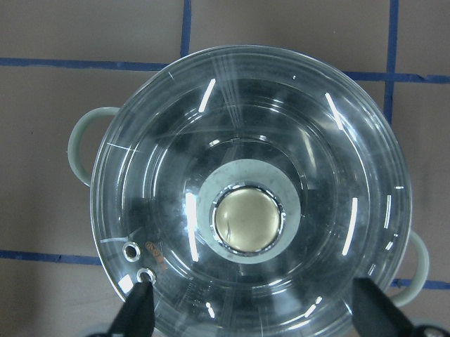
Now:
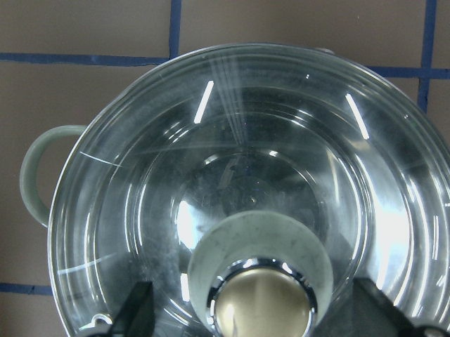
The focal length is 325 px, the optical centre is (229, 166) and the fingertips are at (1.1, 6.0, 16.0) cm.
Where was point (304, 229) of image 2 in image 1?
[279, 171]
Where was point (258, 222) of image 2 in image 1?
[246, 166]
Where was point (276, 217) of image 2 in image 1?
[260, 162]
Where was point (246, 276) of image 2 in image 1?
[237, 194]
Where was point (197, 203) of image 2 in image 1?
[202, 178]
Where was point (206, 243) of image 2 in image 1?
[209, 182]
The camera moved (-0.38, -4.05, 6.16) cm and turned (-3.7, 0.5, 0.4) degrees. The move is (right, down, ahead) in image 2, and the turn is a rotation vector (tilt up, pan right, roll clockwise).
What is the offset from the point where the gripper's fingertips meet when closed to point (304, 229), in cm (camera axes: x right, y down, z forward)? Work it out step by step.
Same point in image 1: (279, 171)
Lens distortion: small
With the camera's turn undone = (279, 171) rotated by (3.7, -0.5, -0.4) degrees = (276, 150)
Shift in y = 150 - 229 = -79 px
Pixels from centre = 150 - 166 = -16 px
Depth = (focal length · move down - pixels from centre · move ahead) / shift = (325 · (-4.05) - (-16) · 6.16) / (-79) = (-1316.25 - (-98.56)) / (-79) = -1217.69 / (-79) = 15.4 cm
Right of the camera = (x - centre x) · depth / focal length = (304 - 229) · 15.4 / 325 = 3.6 cm
Down from the camera = (y - centre y) · depth / focal length = (229 - 166) · 15.4 / 325 = 3.0 cm
From the fingertips = (right, down, depth) - fingertips = (3.6, 3.0, 15.4) - (1.1, 6.0, 16.0) = (2.5, -3.0, -0.6) cm
Between the fingers? no
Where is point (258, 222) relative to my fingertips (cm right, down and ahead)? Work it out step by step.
Same point in image 1: (246, 166)
Lens distortion: small
With the camera's turn undone = (246, 166) rotated by (3.7, -0.5, -0.4) degrees = (243, 145)
Shift in y = 145 - 222 = -77 px
Pixels from centre = 145 - 166 = -21 px
Depth = (focal length · move down - pixels from centre · move ahead) / shift = (325 · (-4.05) - (-21) · 6.16) / (-77) = (-1316.25 - (-129.36)) / (-77) = -1186.89 / (-77) = 15.4 cm
Right of the camera = (x - centre x) · depth / focal length = (258 - 229) · 15.4 / 325 = 1.4 cm
Down from the camera = (y - centre y) · depth / focal length = (222 - 166) · 15.4 / 325 = 2.7 cm
From the fingertips = (right, down, depth) - fingertips = (1.4, 2.7, 15.4) - (1.1, 6.0, 16.0) = (0.3, -3.3, -0.6) cm
Between the fingers? no
